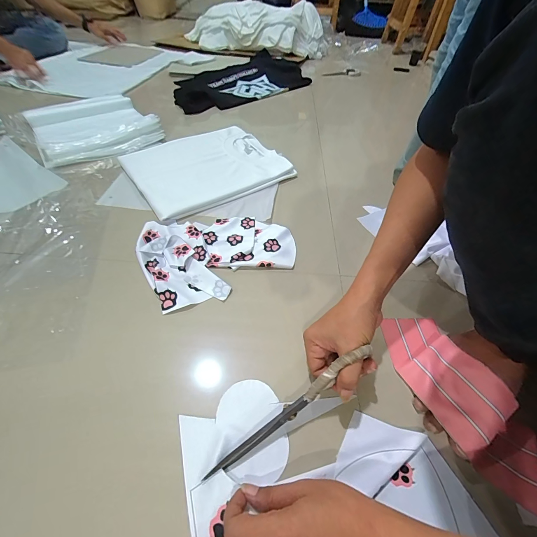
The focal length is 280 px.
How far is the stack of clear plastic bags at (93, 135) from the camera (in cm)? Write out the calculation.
Edge pixels: (35, 140), (158, 117)
Physical size ≈ 36.2 cm
Size in the image = √((158 − 35)² + (140 − 117)²) = 125 px
Distance = focal length × physical size ÷ size in the image = 280 × 36.2 ÷ 125 = 81.1 cm
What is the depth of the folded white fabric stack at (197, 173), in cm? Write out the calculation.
Edge pixels: (118, 158), (296, 173)
Physical size ≈ 47.0 cm
Size in the image = √((296 − 118)² + (173 − 158)²) = 179 px
Distance = focal length × physical size ÷ size in the image = 280 × 47.0 ÷ 179 = 73.5 cm
